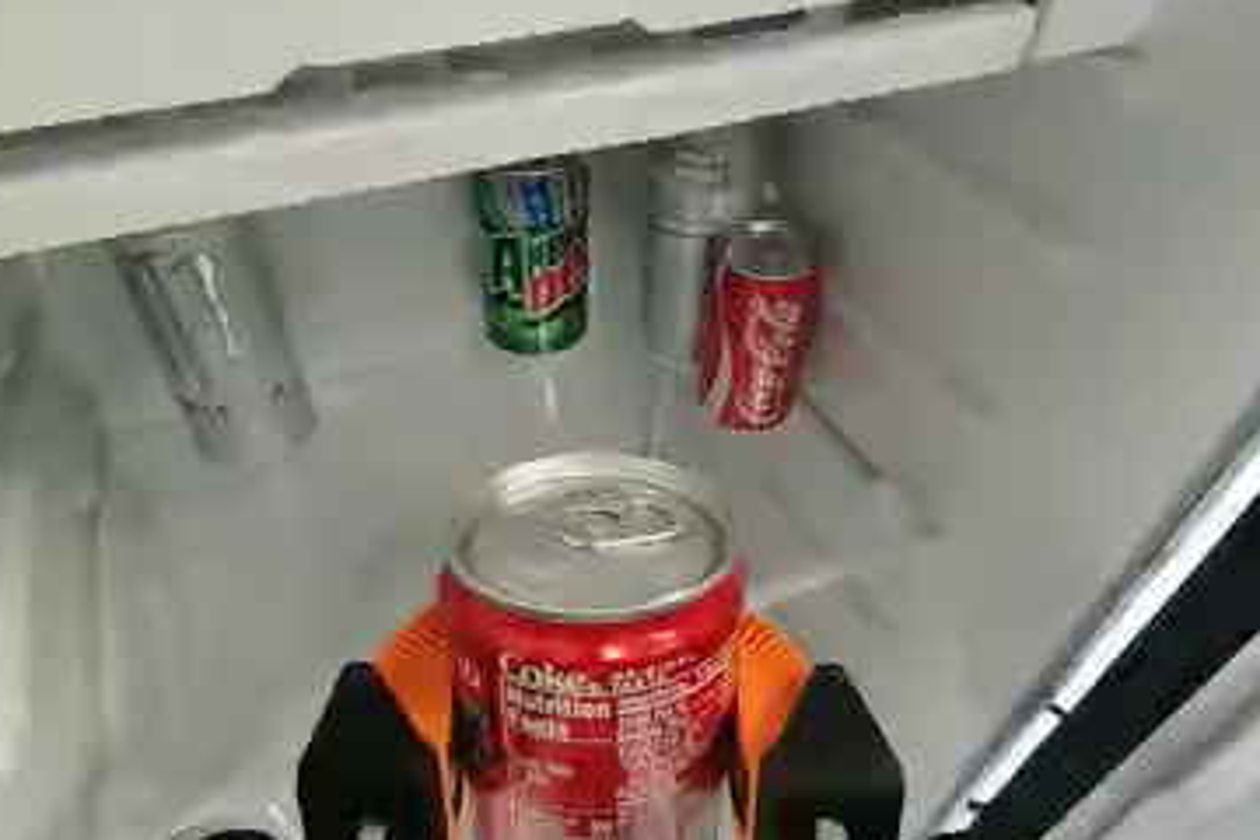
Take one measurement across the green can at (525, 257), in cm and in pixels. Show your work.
Physical size ≈ 6.2 cm
Edge pixels: (481, 257), (589, 257)
Size in pixels = 589 - 481 = 108 px
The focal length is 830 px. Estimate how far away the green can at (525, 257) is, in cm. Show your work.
Depth = focal length * physical size / size in pixels = 830 * 6.2 / 108 = 47.6 cm
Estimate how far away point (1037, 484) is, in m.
0.353
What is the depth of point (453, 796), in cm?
14.4
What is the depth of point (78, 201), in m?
0.165
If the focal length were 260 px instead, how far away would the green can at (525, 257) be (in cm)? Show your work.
Depth = focal length * physical size / size in pixels = 260 * 6.2 / 108 = 14.9 cm
